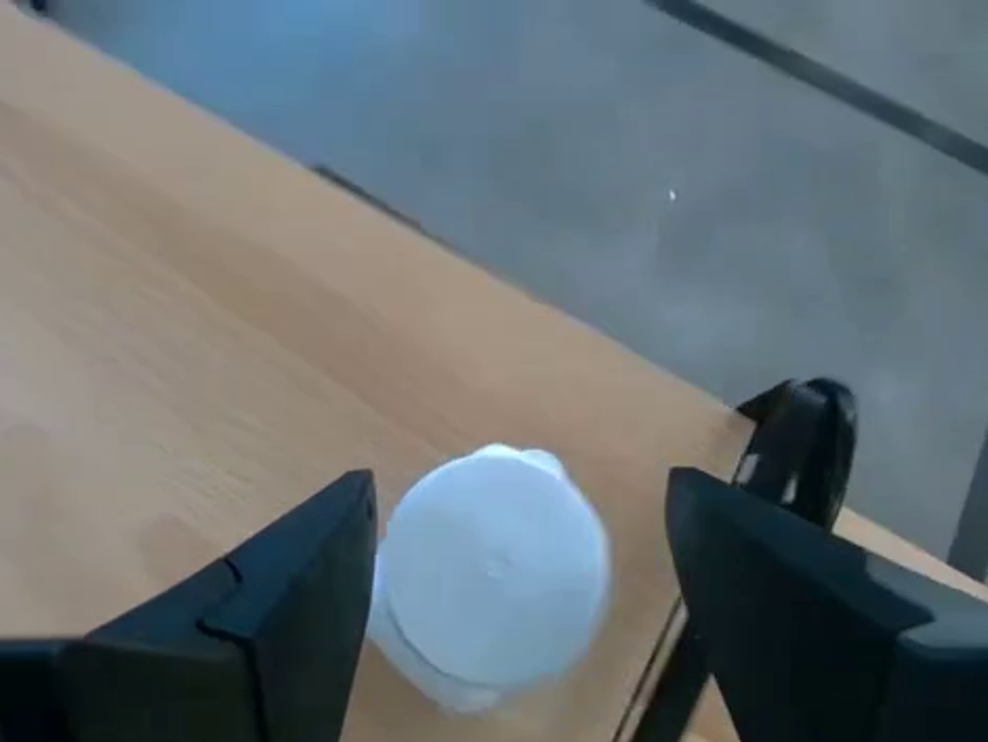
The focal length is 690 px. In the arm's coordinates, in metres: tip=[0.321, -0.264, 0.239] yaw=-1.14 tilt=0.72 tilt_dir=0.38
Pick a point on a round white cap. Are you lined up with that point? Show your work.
Round white cap: pixel (488, 572)
Where the gripper would land, going straight down: (524, 510)
Gap right in the image ~ -0.007 m
Gap up in the image ~ -0.011 m
Image right, in the arm's axes = (cos(yaw), sin(yaw)) = (cos(-1.14), sin(-1.14)) = (0.418, -0.909)
Image up, in the arm's axes = (-sin(yaw), cos(yaw)) = (0.909, 0.418)
Move = gap right * image right + gap up * image up = -0.007 * (0.418, -0.909) + (-0.011) * (0.909, 0.418) = (-0.013, 0.002) m
Target = tip + move = (0.321, -0.264) + (-0.013, 0.002) = (0.308, -0.262) m
Distance to move = sqrt((-0.013)**2 + 0.002**2) = 0.013 m
Lined up (within 0.02 m)? 0.013 < 0.02, so yes
